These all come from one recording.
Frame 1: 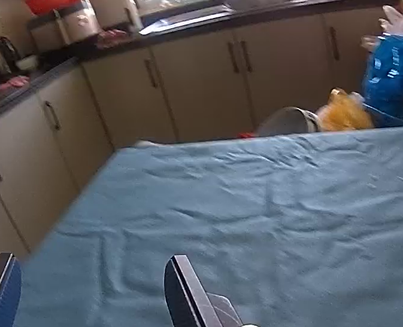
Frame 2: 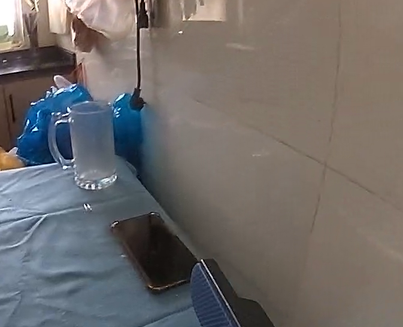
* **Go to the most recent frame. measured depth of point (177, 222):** 84.5 centimeters
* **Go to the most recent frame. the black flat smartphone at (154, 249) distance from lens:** 49.4 centimeters
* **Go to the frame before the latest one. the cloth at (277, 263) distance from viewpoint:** 35.8 centimeters
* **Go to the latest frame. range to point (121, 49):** 99.4 centimeters
